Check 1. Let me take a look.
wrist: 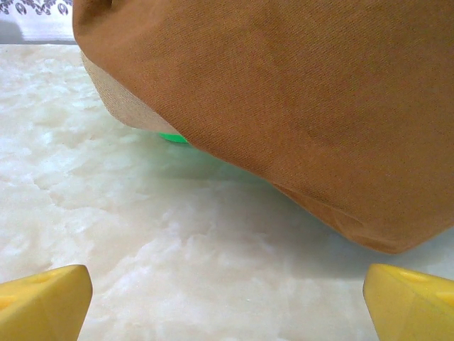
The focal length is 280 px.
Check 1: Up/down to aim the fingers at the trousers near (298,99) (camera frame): up
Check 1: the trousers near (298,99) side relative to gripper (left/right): right
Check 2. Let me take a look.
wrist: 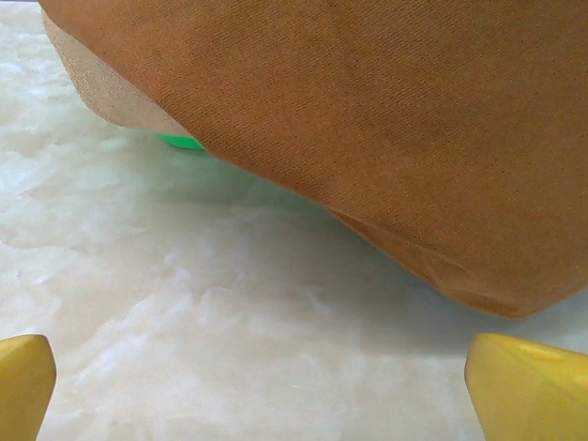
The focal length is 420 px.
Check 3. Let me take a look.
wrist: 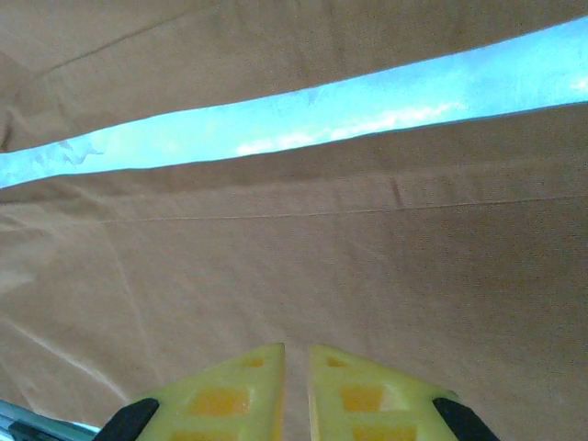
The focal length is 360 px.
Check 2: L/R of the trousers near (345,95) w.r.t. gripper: right
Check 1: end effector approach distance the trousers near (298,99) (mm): 44
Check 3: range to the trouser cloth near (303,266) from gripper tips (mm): 89
